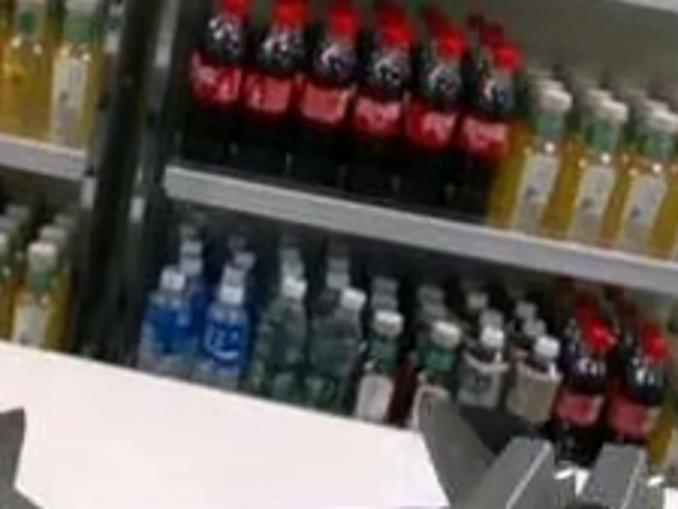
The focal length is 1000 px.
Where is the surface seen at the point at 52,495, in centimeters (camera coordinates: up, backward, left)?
(-11.6, -47.0, 13.8)

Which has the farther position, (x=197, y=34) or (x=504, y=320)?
(x=504, y=320)

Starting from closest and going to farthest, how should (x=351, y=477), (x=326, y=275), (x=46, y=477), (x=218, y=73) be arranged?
1. (x=46, y=477)
2. (x=351, y=477)
3. (x=218, y=73)
4. (x=326, y=275)

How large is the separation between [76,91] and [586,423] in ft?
2.65

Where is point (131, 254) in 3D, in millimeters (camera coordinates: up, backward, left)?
(0, -1246, 265)

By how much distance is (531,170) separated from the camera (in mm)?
1321

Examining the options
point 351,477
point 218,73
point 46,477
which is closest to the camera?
point 46,477

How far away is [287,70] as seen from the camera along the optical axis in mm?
1272

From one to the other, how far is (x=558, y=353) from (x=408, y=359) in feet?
0.66

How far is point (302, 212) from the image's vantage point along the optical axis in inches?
50.67

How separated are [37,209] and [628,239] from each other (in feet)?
2.72

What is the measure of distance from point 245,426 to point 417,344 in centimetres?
84.0

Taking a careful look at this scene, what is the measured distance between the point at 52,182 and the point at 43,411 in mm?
1004

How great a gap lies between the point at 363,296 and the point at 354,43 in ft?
1.10

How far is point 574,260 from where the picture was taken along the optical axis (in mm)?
1336

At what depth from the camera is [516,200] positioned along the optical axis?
4.369 feet

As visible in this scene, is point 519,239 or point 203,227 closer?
point 519,239

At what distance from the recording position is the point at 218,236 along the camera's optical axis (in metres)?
1.52

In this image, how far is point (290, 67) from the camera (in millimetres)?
1272

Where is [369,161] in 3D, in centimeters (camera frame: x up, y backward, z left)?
(12.2, -131.7, -3.5)

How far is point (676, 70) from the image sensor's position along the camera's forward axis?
5.308 ft

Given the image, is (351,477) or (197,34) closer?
(351,477)

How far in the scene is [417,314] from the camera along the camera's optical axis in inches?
57.18
